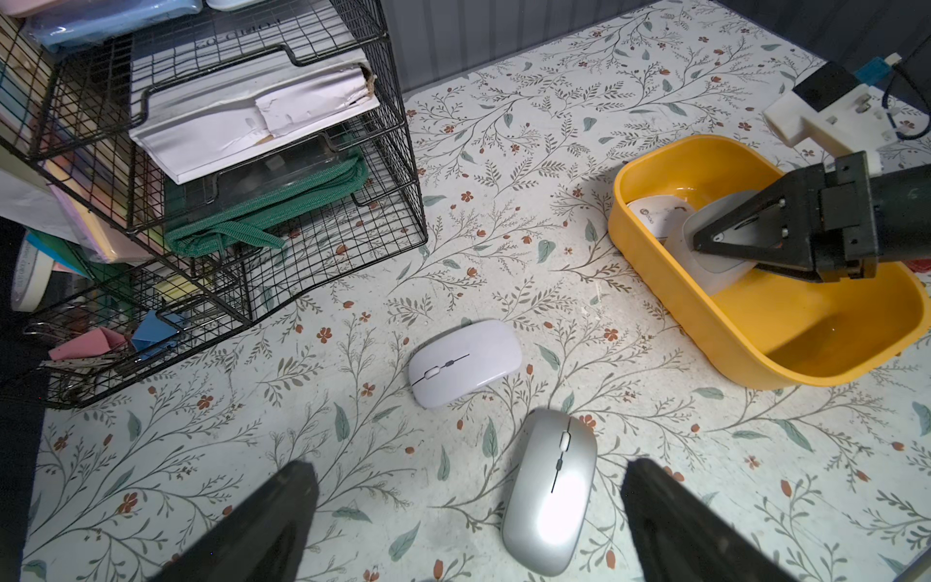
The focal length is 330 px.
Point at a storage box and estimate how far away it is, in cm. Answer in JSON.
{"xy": [756, 352], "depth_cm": 24.7}
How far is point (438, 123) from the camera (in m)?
0.503
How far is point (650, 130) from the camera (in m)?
0.463
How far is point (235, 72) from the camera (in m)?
0.248
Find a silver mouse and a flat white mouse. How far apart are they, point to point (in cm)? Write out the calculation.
Silver mouse: pixel (551, 489), depth ≈ 25.4 cm
Flat white mouse: pixel (462, 362), depth ≈ 30.2 cm
Gap across the image ≈ 10.7 cm
Depth gap = 30.2 − 25.4 = 4.8 cm
Straight-line distance = √(gap across the image² + depth gap²) = √(10.7² + 4.8²) = 11.7 cm
